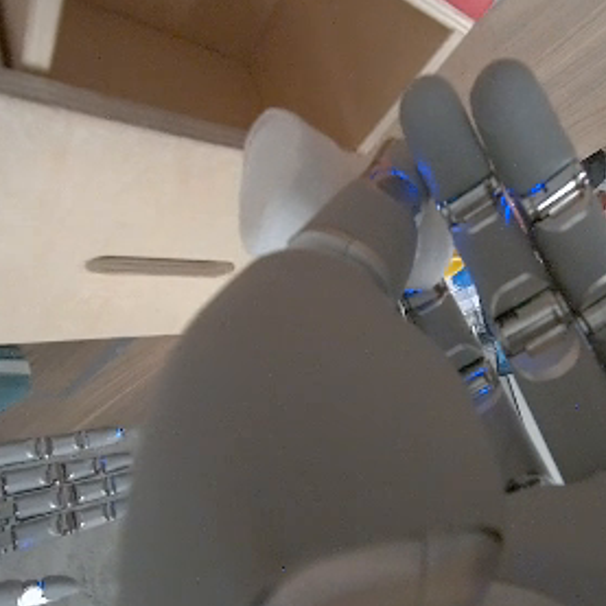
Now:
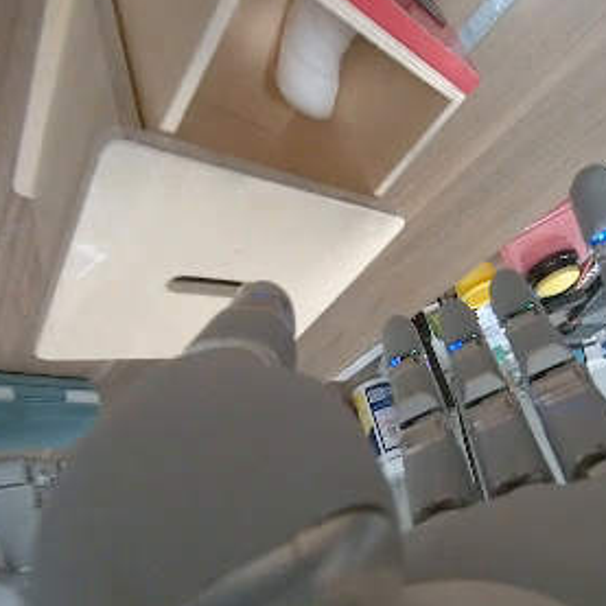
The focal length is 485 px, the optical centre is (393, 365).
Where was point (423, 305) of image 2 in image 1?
hidden
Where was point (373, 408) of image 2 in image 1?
hidden
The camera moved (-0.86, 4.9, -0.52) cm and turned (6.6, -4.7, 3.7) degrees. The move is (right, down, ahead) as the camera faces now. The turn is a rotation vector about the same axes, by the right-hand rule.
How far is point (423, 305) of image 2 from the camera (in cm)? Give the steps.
Same point in image 1: hidden, so can't triangulate
Depth ≈ 65.9 cm
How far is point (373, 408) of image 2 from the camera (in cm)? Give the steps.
Same point in image 1: hidden, so can't triangulate
Depth ≈ 109.5 cm
